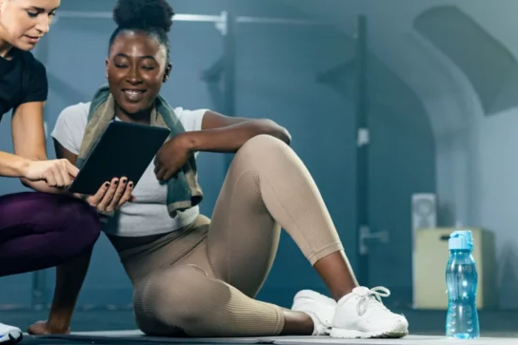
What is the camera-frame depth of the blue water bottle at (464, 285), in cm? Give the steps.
Opposite edges: (463, 230), (462, 339)
Physical size parallel to the image plane ≈ 27.4 cm
Size in the image = √((463 − 462)² + (339 − 230)²) = 109 px
Focal length ≈ 1100 px
Depth = focal length × physical size / size in the image = 1100 × 27.4 / 109 = 276.5 cm
